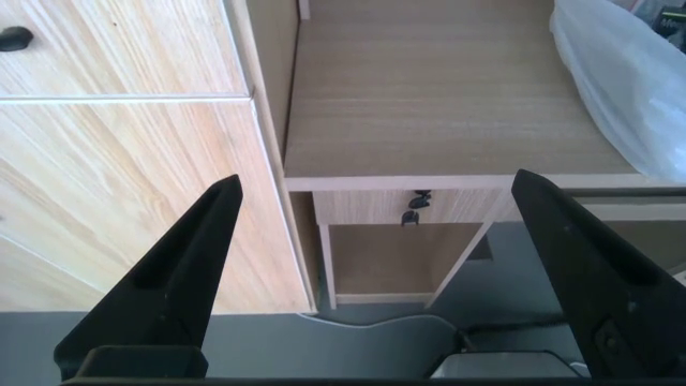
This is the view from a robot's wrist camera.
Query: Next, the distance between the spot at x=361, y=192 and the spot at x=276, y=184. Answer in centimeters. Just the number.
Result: 11.0
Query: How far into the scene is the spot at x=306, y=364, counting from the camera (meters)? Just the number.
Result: 0.963
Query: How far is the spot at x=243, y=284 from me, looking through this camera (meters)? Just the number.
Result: 0.774
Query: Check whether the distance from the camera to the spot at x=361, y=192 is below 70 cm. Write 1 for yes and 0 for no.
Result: 1
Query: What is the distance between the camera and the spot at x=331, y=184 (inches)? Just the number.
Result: 16.6
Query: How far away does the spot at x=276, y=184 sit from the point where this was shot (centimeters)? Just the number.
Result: 43.9
